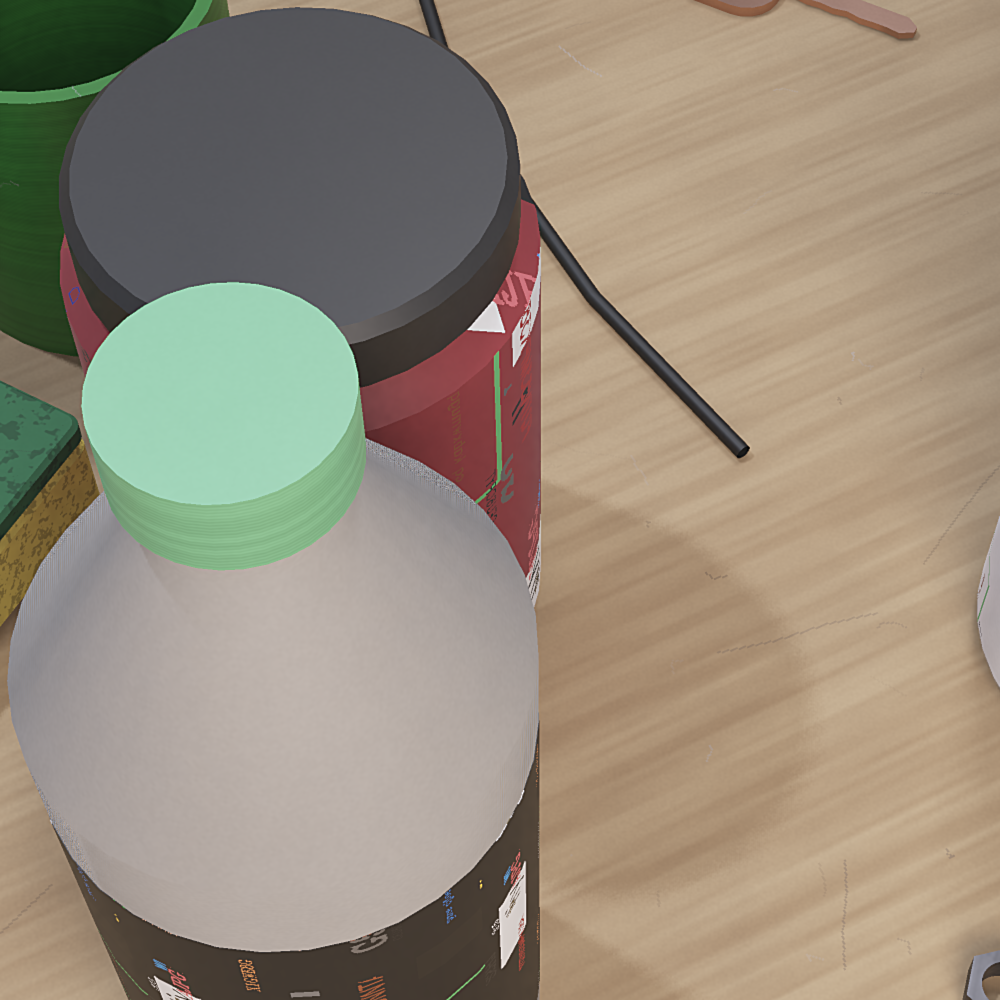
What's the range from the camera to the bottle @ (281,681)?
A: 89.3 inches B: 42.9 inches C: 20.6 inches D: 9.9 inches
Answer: D: 9.9 inches
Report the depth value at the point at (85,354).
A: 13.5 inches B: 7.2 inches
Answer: A: 13.5 inches
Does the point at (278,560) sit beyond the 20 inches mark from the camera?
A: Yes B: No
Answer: B: No
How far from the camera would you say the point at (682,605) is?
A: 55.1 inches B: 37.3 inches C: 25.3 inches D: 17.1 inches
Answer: D: 17.1 inches
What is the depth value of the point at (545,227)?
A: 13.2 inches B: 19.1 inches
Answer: B: 19.1 inches
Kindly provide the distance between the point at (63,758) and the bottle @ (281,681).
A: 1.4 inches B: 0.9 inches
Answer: A: 1.4 inches
